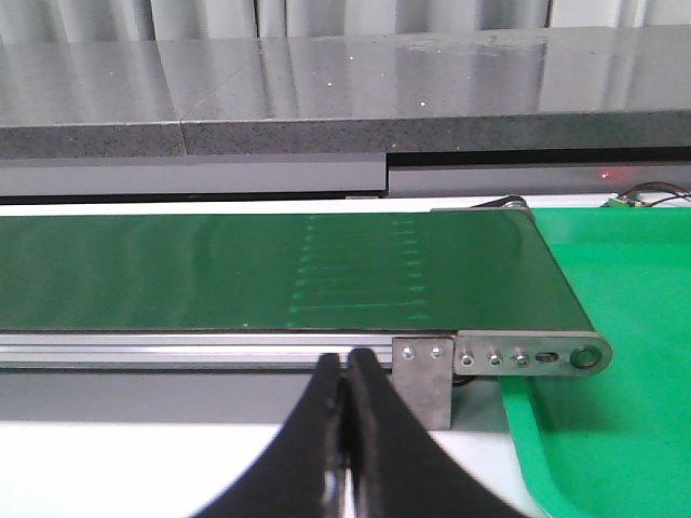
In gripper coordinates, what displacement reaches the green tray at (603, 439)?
right by 14.3 centimeters, down by 13.8 centimeters and forward by 14.9 centimeters
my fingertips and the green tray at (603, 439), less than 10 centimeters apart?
no
